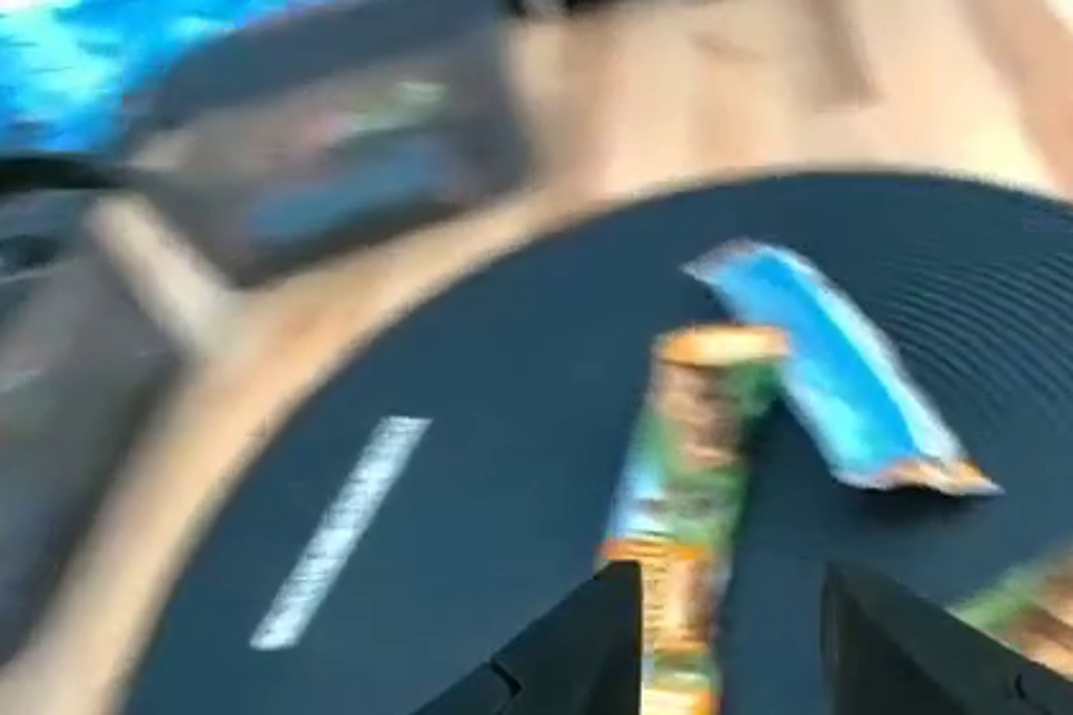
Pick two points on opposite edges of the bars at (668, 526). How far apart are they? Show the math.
Physical size ≈ 3.5 cm
Opposite edges: (612, 516), (732, 539)
Size in the image = √((732 - 612)² + (539 - 516)²) = 122 px
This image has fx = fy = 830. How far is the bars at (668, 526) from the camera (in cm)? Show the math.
Depth = focal length × physical size / size in the image = 830 × 3.5 / 122 = 23.8 cm
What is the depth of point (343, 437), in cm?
32.7
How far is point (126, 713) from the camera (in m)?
0.268
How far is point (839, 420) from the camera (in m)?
0.243
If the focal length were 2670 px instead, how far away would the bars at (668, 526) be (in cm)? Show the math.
Depth = focal length × physical size / size in the image = 2670 × 3.5 / 122 = 76.6 cm
